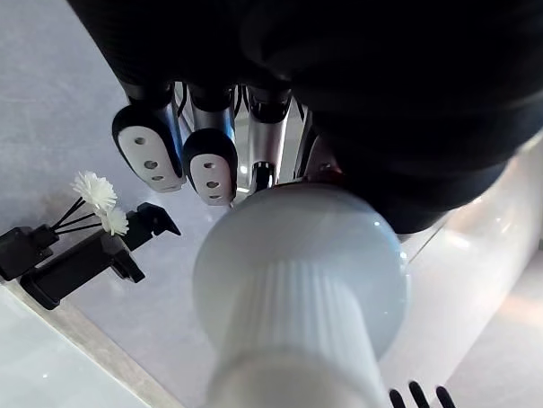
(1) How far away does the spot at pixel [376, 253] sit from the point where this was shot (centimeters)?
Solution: The camera is 6.0 cm from the spot at pixel [376, 253].
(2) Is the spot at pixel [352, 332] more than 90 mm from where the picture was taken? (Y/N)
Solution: N
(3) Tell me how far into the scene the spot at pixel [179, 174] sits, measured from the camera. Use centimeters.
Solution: Maybe 12.3 cm.
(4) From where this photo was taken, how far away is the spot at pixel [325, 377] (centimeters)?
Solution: Approximately 3.9 cm.
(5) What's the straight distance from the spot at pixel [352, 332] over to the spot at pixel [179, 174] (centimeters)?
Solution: That's roughly 10.1 cm.
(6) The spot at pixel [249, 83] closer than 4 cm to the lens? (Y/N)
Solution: N
